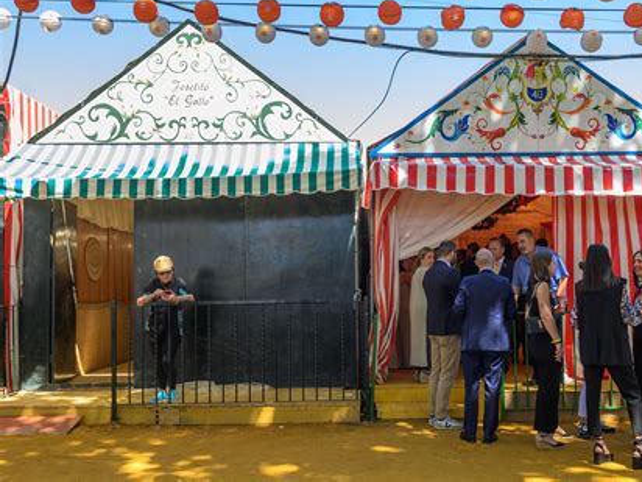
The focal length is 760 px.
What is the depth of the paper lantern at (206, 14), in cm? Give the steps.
Edges: (206, 0), (206, 25)
True size ≈ 24.7 cm
Apparent size = 25 − 0 = 25 px
Distance = focal length × true size / apparent size = 760 × 24.7 / 25 = 750.9 cm
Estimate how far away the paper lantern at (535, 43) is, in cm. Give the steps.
Edges: (536, 29), (536, 54)
True size ≈ 27.5 cm
Apparent size = 54 − 29 = 25 px
Distance = focal length × true size / apparent size = 760 × 27.5 / 25 = 836.0 cm
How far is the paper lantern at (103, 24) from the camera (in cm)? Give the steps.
Edges: (91, 25), (114, 25)
True size ≈ 23.3 cm
Apparent size = 114 − 91 = 23 px
Distance = focal length × true size / apparent size = 760 × 23.3 / 23 = 769.9 cm
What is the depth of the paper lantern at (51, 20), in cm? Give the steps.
Edges: (38, 21), (61, 21)
True size ≈ 23.8 cm
Apparent size = 61 − 38 = 23 px
Distance = focal length × true size / apparent size = 760 × 23.8 / 23 = 786.4 cm
